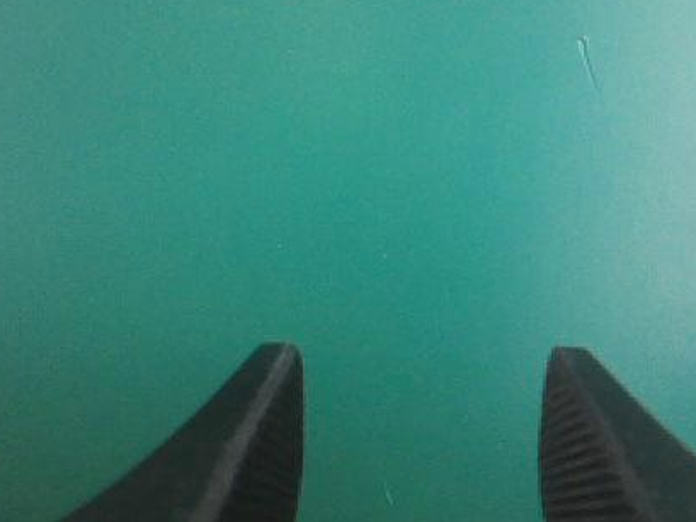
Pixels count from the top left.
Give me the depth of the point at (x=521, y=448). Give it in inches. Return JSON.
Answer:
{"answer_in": 9.9}
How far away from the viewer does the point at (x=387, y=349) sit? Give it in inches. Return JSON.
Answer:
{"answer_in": 11.0}
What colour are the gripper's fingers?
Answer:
Dark grey or black
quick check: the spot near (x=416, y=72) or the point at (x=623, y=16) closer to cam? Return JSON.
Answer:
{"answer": "point at (x=623, y=16)"}
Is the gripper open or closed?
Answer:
Open
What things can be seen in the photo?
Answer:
Two ridged gripper fingers and a plain, lightly scratched teal-green surface
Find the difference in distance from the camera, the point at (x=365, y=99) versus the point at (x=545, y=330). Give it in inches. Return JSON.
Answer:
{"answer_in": 1.7}
